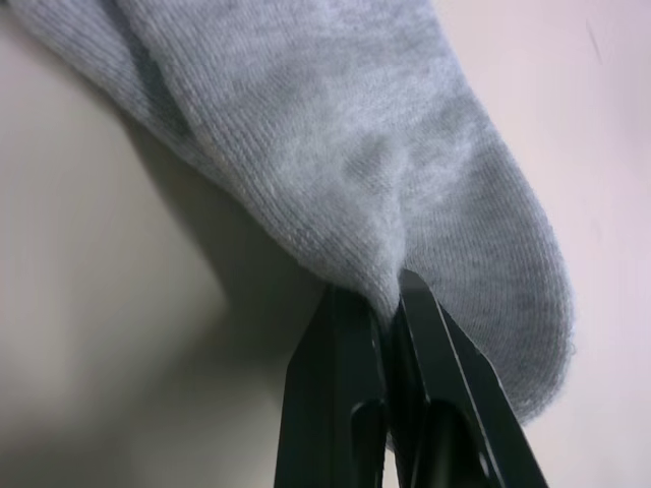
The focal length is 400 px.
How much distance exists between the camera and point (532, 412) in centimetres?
8.9

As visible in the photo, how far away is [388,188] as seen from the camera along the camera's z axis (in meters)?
0.087

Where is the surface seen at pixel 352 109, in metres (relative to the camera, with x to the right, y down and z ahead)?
(0.006, -0.030, 0.088)

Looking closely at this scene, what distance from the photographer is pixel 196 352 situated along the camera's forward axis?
0.079 meters

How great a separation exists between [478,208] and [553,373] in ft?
0.144

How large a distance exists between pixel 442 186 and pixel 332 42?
4.5 centimetres

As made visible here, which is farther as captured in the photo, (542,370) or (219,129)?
(542,370)

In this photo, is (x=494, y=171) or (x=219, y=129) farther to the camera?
(x=494, y=171)

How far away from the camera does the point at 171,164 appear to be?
7.3 centimetres

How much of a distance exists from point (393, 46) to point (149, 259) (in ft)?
0.257

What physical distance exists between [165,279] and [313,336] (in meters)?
0.033

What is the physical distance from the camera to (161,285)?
0.253 feet

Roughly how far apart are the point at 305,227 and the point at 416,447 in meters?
0.039

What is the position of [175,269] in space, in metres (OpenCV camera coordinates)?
(-0.029, 0.005, 0.078)

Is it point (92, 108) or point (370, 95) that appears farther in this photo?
point (370, 95)

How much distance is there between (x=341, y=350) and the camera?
0.062 metres

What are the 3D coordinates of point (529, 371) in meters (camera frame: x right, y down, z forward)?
(0.047, 0.029, 0.091)

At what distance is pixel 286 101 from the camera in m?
0.071

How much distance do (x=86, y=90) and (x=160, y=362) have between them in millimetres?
50

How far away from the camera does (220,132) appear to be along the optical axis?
2.55 inches

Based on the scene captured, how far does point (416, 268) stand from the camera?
0.322ft
